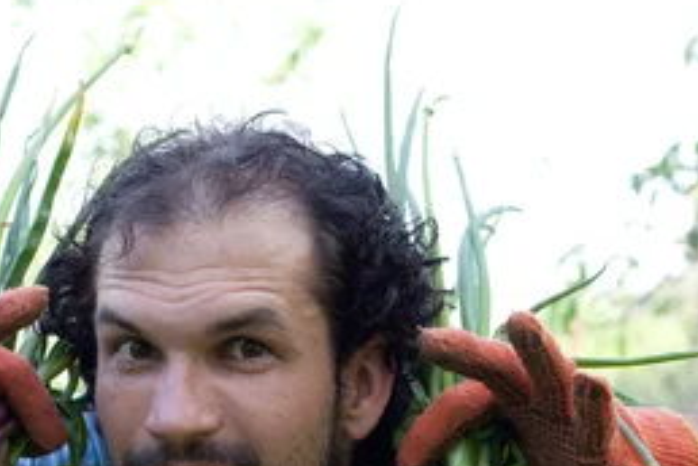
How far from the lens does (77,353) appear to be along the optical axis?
94.1 inches

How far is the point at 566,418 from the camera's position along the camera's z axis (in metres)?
2.03

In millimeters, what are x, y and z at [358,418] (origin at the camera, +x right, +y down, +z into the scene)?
(12, 232, 2329)

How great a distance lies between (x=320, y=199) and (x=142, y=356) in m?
0.32

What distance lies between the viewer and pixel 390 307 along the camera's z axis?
2.34 metres

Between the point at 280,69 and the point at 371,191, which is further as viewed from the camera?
the point at 280,69

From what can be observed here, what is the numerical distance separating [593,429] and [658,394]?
13.5 ft

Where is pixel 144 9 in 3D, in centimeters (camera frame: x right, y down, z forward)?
(-85, -93, 782)

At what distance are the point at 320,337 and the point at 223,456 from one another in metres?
0.21

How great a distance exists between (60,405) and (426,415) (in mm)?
492

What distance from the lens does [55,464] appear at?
234cm

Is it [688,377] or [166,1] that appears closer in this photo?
[688,377]

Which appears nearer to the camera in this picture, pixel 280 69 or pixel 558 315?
pixel 558 315

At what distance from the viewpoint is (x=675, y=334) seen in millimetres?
5891

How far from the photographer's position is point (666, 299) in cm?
431

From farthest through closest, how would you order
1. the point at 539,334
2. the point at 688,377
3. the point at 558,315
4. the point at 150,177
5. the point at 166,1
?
the point at 166,1, the point at 688,377, the point at 558,315, the point at 150,177, the point at 539,334

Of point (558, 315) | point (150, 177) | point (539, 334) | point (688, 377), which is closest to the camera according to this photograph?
point (539, 334)

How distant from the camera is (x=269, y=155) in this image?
93.5 inches

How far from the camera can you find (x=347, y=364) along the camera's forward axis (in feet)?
7.67

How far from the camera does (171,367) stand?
2.15 m

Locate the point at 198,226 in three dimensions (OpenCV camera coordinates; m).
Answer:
(-0.18, -0.01, 2.23)

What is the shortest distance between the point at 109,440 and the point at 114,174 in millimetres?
415

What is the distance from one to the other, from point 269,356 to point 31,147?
0.45 metres
